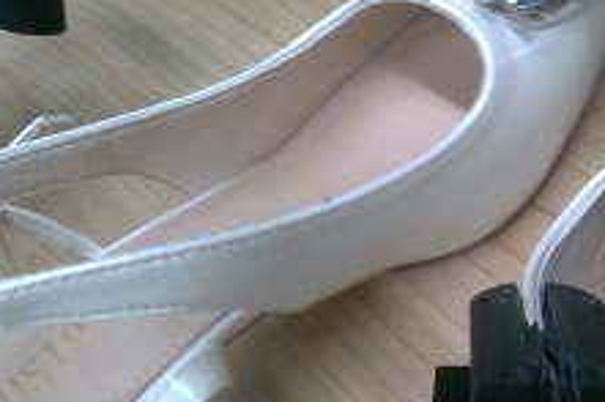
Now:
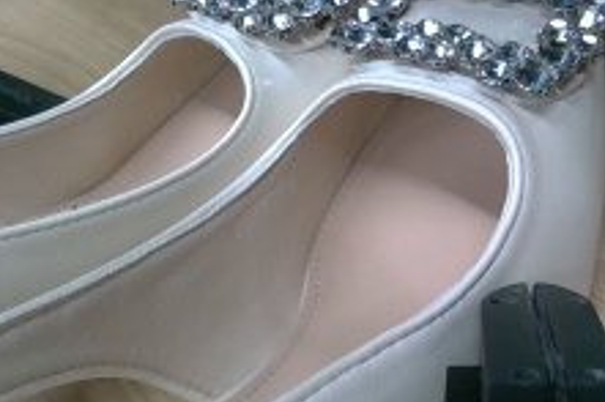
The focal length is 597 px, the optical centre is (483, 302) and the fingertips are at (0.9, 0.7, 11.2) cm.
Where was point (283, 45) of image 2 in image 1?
[524, 20]
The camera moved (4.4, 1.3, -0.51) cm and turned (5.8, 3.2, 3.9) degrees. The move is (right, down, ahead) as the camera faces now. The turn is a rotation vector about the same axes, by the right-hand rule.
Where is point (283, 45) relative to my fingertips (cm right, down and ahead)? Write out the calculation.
Same point in image 1: (524, 20)
Lens distortion: small
Corrected for the turn = (524, 20) rotated by (-5.8, -3.2, -3.9) degrees = (473, 90)
Disparity in x = 473 - 283 = 190 px
Pixels from centre = 473 - 483 = -10 px
Depth = (focal length * move right - pixels from centre * move ahead) / disparity = (597 * 4.4 - (-10) * (-0.51)) / 190 = (2626.8 - 5.1) / 190 = 2621.7 / 190 = 13.8 cm
Right of the camera = (x - centre x) * depth / focal length = (283 - 483) * 13.8 / 597 = -4.6 cm
Down from the camera = (y - centre y) * depth / focal length = (45 - 302) * 13.8 / 597 = -5.9 cm
Offset = (right, down, depth) - fingertips = (-4.6, -5.9, 13.8) - (0.9, 0.7, 11.2) = (-5.5, -6.6, 2.6) cm
Would closing now pinch that exact spot? no
